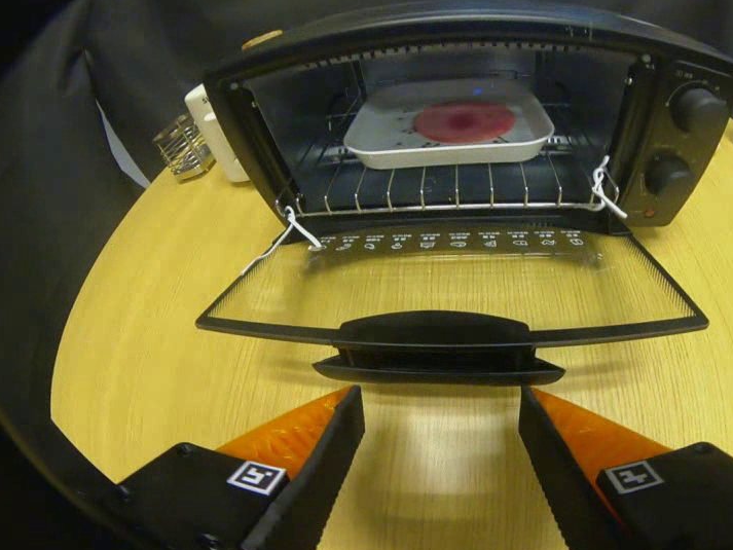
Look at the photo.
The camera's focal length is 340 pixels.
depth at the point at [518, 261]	0.22 m
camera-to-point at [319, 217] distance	0.26 m
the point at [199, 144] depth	0.46 m
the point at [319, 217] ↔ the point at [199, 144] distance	0.36 m
